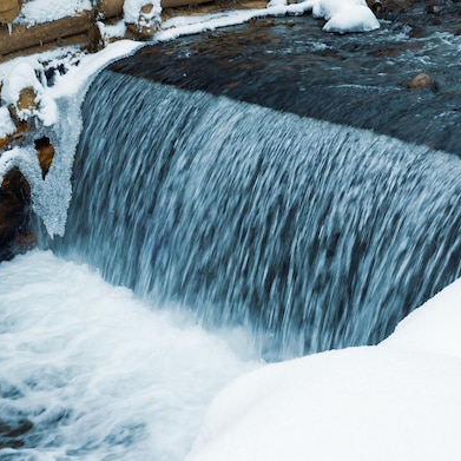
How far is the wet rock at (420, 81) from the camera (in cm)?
568.4
